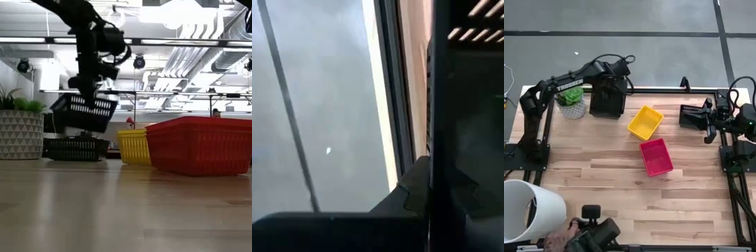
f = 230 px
Query: Checking: how far is pixel 286,175 from pixel 296,78, in feet?
Result: approximately 3.1 ft
Query: between pixel 278,190 and pixel 331,77 which is further from camera
Result: pixel 278,190
Query: depth from camera for pixel 342,201
Use feet.
Result: approximately 6.1 ft
Query: How far is pixel 286,175 from me, looking through this camera, in feet?
Result: approximately 7.1 ft
